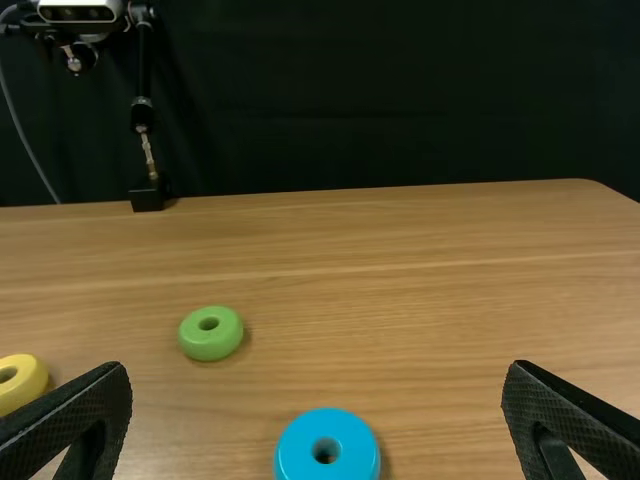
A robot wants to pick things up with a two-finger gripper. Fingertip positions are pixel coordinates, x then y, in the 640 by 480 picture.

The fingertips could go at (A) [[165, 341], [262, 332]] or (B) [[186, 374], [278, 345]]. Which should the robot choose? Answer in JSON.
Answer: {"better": "A", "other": "slips"}

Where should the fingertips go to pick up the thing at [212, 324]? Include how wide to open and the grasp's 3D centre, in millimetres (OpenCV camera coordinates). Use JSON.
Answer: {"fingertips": [[168, 351], [255, 327]], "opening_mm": 74, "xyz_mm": [-86, 83, 331]}

